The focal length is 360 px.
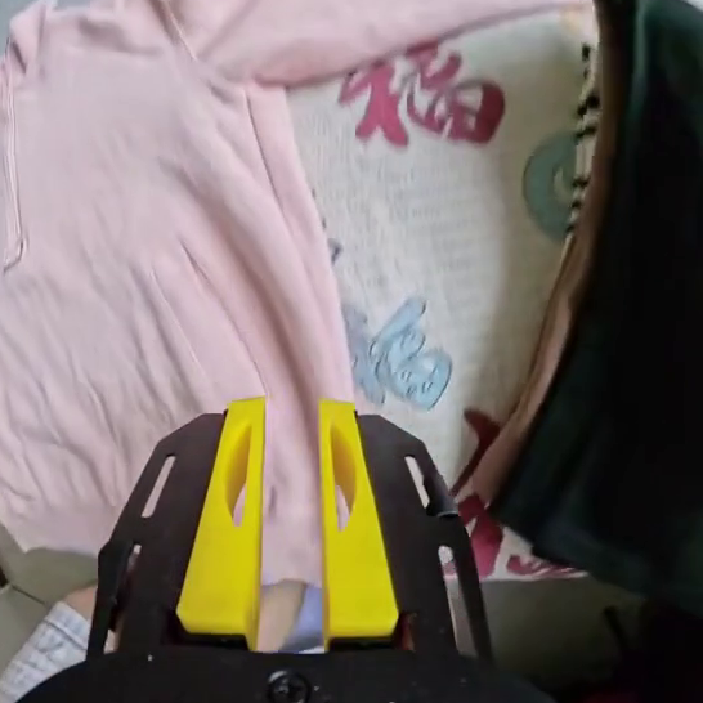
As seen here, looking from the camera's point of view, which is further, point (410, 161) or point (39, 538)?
point (39, 538)

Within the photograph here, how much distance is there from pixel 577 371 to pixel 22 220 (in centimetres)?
67.3

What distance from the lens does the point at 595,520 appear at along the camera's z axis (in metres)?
0.243

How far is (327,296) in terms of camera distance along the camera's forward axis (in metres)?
0.321

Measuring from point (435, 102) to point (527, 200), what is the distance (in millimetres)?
115

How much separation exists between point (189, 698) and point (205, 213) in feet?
1.206

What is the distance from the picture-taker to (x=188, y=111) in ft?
1.022

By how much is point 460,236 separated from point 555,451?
19.2 cm

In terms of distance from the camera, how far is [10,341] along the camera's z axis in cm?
38.4

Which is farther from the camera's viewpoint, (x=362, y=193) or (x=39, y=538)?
(x=39, y=538)

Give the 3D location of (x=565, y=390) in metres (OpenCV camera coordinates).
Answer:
(0.169, 0.024, 0.260)

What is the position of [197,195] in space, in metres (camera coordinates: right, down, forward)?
(-0.145, -0.160, 0.324)

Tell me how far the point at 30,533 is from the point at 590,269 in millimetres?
907

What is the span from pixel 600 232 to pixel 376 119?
0.207 metres

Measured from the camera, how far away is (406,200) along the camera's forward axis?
306mm

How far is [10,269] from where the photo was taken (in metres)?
0.373

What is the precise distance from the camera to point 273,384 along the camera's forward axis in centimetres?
33.7

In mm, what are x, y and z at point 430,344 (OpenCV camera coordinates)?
(70, -7, 320)

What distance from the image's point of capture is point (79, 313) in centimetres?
35.8

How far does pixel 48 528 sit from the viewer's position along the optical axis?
434 millimetres

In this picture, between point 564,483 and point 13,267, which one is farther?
point 13,267
